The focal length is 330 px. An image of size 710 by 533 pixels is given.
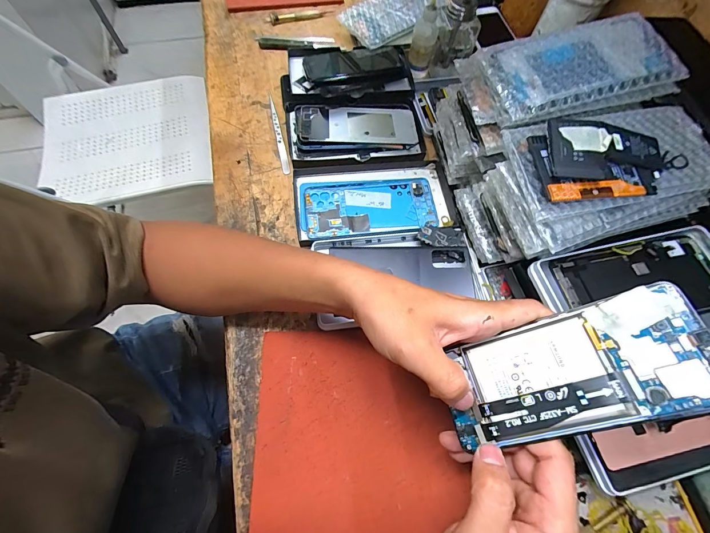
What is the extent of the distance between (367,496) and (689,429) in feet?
0.906

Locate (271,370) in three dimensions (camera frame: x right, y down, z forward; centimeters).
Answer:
(-8.1, 10.1, 32.0)

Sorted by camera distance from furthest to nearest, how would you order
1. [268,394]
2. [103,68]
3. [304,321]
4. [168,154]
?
[103,68], [168,154], [304,321], [268,394]

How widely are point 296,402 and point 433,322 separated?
0.166 meters

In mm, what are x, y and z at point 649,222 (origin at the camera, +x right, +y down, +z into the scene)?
(266, -39, 297)

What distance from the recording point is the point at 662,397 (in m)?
0.186

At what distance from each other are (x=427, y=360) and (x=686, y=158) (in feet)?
0.944

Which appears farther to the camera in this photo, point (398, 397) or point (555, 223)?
point (398, 397)

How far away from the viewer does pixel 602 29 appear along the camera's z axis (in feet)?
1.016

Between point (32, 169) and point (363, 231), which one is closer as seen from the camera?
point (363, 231)

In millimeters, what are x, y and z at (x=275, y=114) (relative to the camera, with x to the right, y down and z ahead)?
(-107, -205, 445)

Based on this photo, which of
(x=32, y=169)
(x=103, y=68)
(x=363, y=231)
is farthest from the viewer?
(x=103, y=68)

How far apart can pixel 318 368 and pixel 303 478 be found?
94 mm

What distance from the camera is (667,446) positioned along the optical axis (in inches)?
10.62

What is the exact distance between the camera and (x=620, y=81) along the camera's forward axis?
28.9cm

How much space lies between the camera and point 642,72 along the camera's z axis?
11.36 inches

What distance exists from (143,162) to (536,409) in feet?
2.841

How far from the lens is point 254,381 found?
1.048ft

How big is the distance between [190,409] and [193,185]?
48.2 cm

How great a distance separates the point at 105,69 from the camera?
1.269 meters

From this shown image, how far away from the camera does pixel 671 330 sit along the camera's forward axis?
0.191 metres

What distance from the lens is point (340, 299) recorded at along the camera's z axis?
25.3 cm

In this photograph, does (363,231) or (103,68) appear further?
(103,68)
